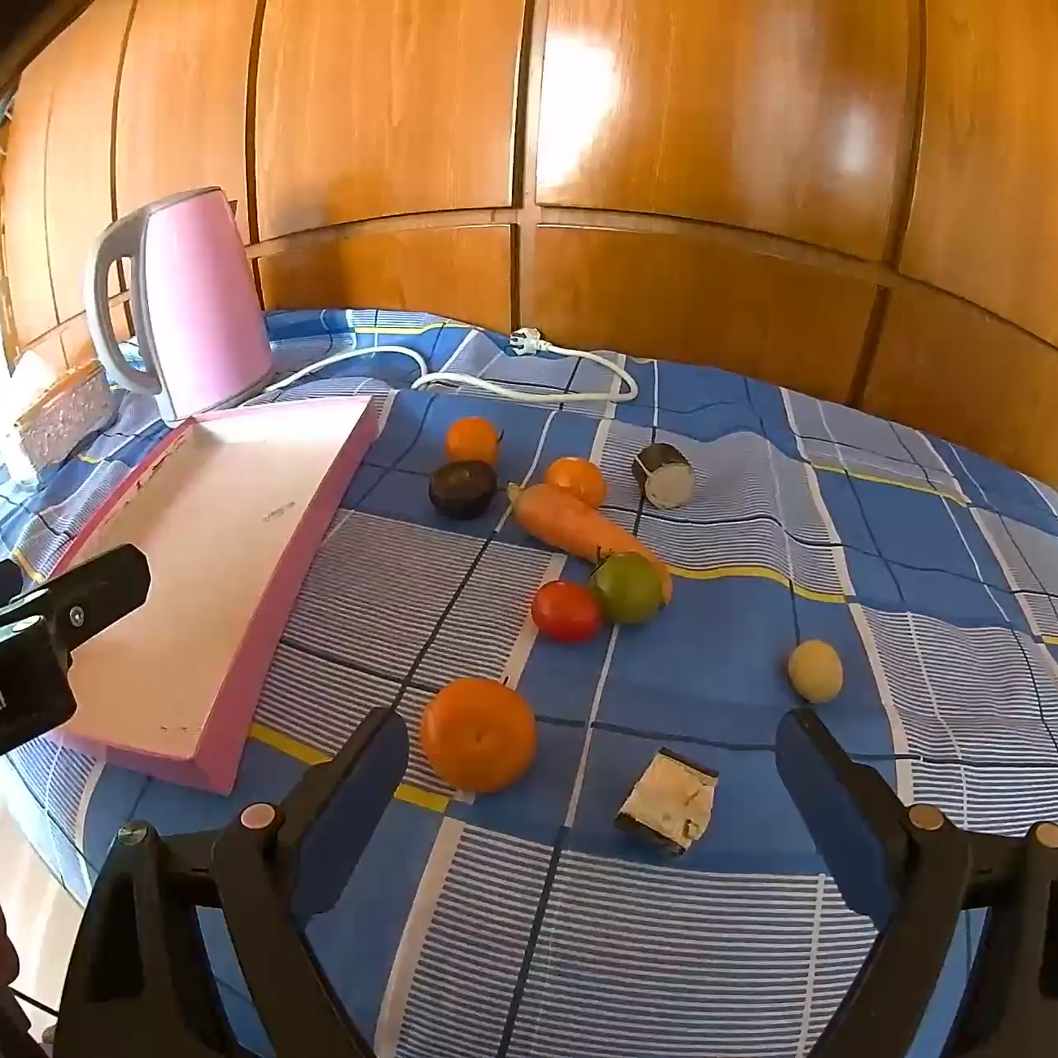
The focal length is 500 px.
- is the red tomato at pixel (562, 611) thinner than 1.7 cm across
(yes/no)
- no
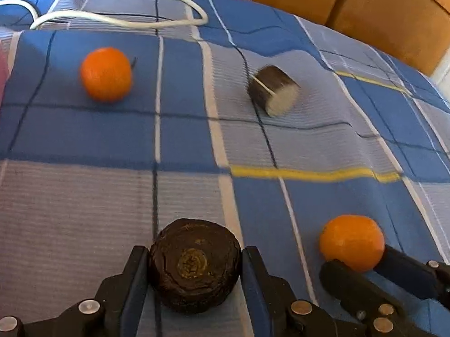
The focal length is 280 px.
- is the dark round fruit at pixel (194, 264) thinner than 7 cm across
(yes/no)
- yes
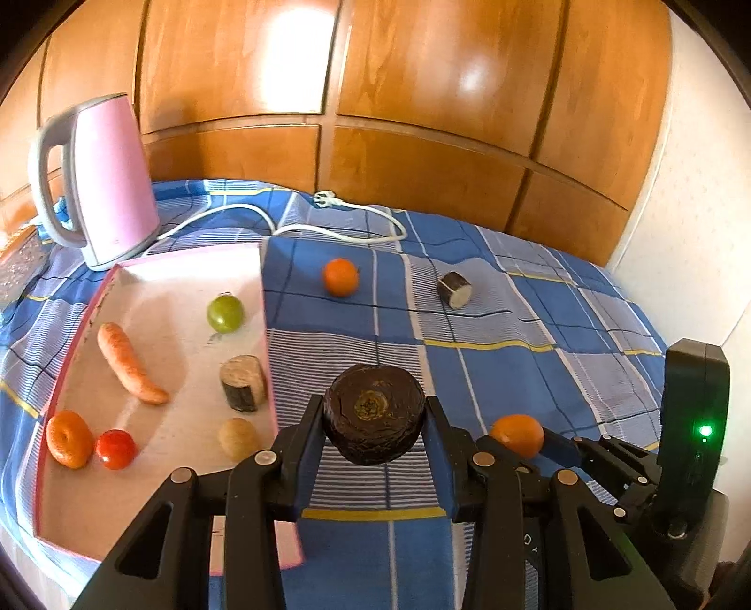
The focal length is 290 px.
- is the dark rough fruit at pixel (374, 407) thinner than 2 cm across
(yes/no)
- no
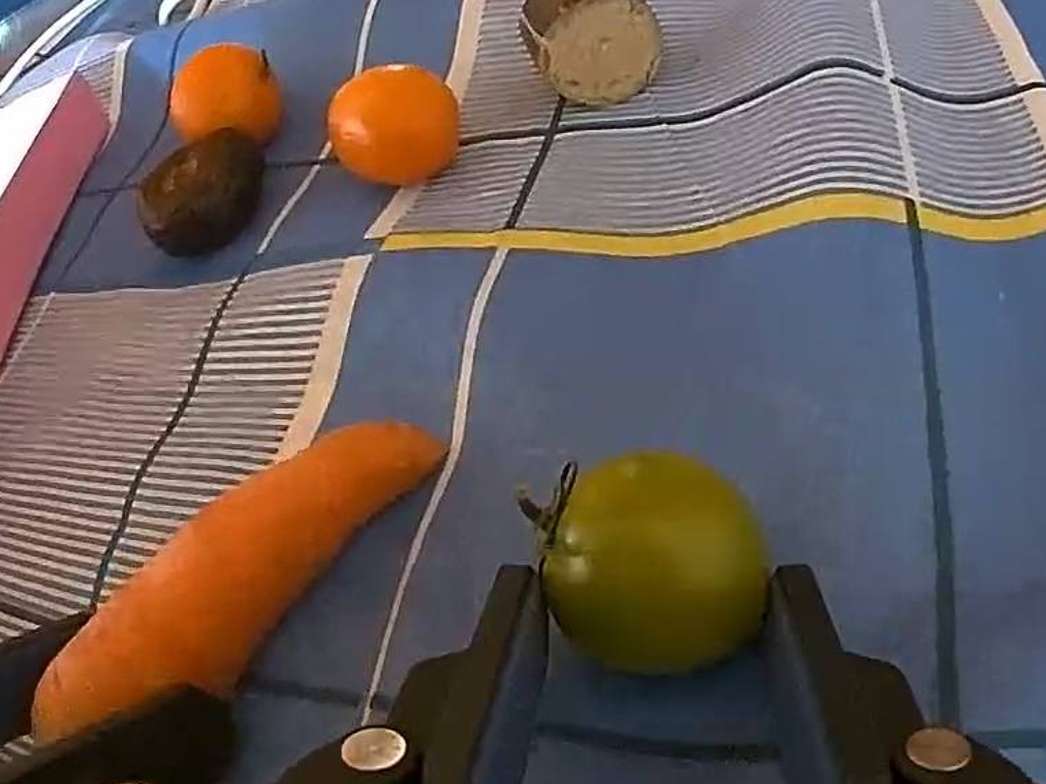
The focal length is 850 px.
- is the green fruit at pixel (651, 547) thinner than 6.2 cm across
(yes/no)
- yes
